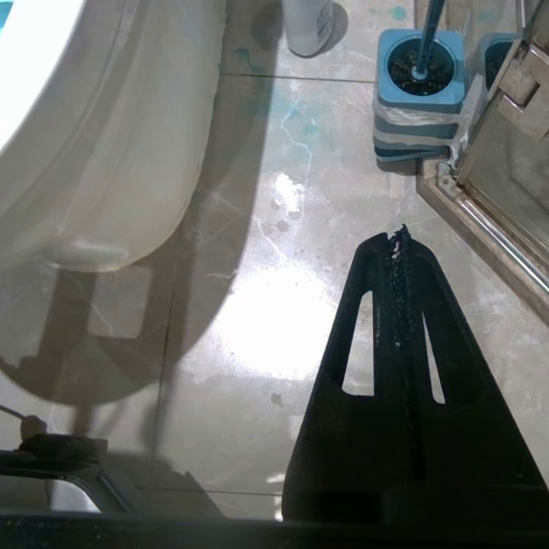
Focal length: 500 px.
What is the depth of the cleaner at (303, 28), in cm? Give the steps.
Physical span ≈ 7.3 cm
Opposite edges: (285, 28), (332, 28)
Apparent span = 332 - 285 = 47 px
Distance from the camera = focal length · physical span / apparent span = 500 · 7.3 / 47 = 77.7 cm
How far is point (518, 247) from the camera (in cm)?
63.9
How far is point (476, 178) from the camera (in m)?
0.615
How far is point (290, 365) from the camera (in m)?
0.660
